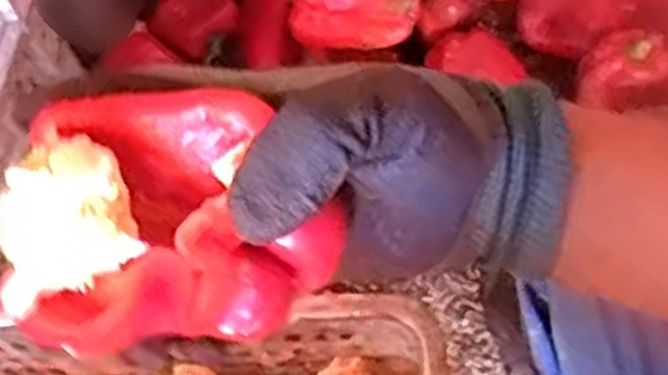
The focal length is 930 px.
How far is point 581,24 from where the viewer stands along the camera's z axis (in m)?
0.964

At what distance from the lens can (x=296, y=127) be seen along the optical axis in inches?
11.47

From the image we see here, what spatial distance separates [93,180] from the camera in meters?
0.293

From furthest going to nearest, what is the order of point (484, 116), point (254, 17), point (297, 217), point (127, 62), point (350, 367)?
point (254, 17), point (127, 62), point (350, 367), point (484, 116), point (297, 217)

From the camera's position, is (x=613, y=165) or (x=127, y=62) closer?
(x=613, y=165)

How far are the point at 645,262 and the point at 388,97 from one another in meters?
0.131

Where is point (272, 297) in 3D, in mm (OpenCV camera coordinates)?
(-21, 37, 314)

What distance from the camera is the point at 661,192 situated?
1.131 ft

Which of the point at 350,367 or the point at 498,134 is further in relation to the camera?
the point at 350,367

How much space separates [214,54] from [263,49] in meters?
0.060

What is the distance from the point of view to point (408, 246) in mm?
344

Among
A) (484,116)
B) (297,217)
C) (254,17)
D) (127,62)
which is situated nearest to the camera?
(297,217)

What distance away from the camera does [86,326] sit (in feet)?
1.022

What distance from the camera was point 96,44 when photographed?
969 millimetres

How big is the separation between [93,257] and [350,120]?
95mm

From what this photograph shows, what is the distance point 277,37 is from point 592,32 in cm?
32.8

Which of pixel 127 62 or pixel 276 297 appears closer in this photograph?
pixel 276 297

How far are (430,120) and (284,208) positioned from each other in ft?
0.187

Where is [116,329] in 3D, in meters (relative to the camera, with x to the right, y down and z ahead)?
(-0.073, 0.047, 0.312)

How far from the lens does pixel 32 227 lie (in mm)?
293

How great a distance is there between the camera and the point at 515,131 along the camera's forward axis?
334 millimetres

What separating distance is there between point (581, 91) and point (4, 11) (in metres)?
0.563

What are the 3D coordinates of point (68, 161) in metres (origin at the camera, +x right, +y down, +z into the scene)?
(-0.085, -0.008, 0.296)
